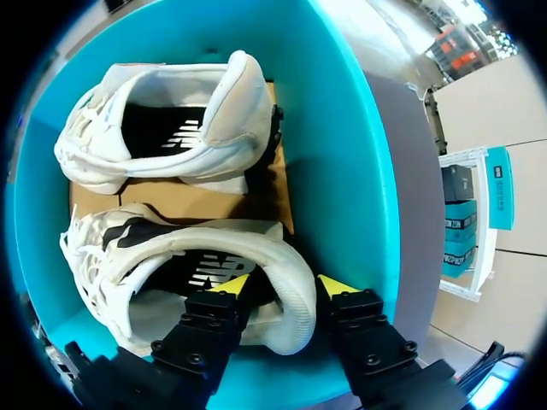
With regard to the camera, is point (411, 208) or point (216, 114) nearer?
point (216, 114)

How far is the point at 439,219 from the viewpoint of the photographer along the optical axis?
252mm

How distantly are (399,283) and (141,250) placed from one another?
12.60 inches

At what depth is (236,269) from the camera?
0.137m

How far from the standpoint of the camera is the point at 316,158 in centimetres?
11.1

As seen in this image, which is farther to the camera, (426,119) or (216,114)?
(426,119)

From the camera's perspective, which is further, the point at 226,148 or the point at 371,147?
the point at 226,148

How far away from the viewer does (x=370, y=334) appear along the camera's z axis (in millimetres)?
54

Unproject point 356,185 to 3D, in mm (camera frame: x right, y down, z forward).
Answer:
(32, -11, 74)

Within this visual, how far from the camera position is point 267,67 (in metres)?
0.154

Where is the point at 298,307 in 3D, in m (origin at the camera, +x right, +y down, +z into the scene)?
(0.007, 0.047, 0.079)

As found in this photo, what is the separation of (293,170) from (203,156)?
9.2 centimetres

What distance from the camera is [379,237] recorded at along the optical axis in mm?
64

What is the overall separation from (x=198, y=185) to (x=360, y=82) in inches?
6.42

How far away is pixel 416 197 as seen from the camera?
0.236 metres

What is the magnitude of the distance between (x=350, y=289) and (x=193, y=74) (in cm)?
17.4

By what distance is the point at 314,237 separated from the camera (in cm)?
13.7

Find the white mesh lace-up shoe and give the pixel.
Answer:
[282, 243]
